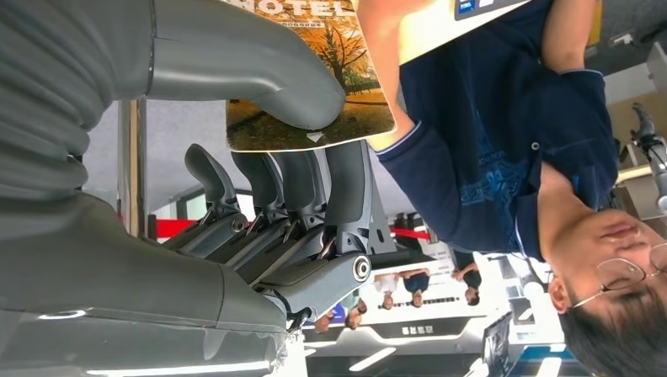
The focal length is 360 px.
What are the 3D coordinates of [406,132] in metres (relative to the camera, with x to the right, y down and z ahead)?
(0.087, -0.067, 0.435)

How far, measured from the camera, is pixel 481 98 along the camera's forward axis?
51.4cm

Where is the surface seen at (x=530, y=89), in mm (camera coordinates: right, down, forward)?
(283, -142, 518)

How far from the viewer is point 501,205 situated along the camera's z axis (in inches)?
18.37

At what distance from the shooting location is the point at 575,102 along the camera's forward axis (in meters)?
0.525

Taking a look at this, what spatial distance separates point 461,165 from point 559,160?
0.464 feet

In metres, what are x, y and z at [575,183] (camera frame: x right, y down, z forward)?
(0.325, -0.006, 0.481)

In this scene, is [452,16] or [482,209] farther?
[482,209]

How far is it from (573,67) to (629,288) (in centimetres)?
35.7

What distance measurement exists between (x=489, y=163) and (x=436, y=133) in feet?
0.266

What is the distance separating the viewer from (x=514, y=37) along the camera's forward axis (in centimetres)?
57.0

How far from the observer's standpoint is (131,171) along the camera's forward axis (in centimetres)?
86.1

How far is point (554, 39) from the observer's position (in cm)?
56.3

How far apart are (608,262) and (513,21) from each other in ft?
1.297

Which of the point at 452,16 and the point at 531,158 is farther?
the point at 531,158

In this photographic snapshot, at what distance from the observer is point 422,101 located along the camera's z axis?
53.2cm

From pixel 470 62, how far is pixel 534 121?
12.3cm

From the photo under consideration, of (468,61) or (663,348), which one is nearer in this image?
(663,348)

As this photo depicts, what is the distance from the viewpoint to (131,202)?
83.2 cm

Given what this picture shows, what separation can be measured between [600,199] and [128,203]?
90.5 cm

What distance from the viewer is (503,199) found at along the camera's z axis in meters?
0.469
